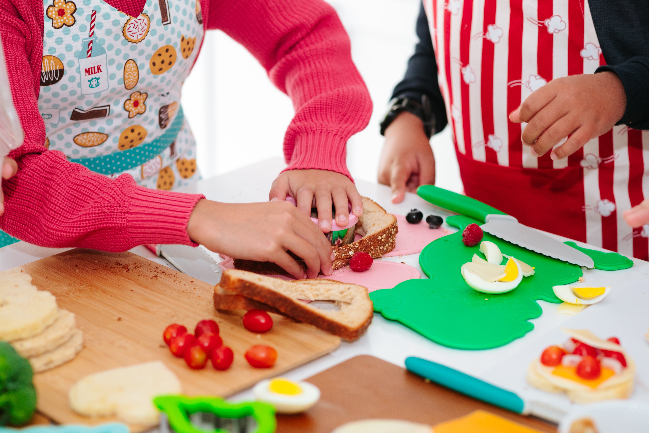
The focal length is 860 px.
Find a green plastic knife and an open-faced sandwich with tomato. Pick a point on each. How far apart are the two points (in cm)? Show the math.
Green plastic knife: at (503, 225), depth ≈ 103.3 cm
Open-faced sandwich with tomato: at (584, 368), depth ≈ 73.3 cm
Gap in the image plane ≈ 11.9 cm
Depth gap = 103.3 − 73.3 = 30.0 cm
Straight-line distance = √(gap in the image plane² + depth gap²) = √(11.9² + 30.0²) = 32.3 cm
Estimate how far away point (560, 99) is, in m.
0.949
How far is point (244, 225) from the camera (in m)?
0.884
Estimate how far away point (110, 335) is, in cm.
80.8
